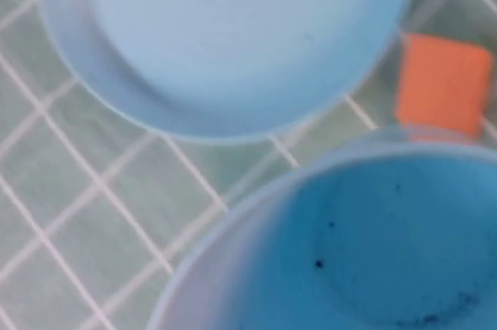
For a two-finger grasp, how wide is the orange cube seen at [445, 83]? 4.0 centimetres
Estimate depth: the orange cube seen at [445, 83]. 32.2 centimetres
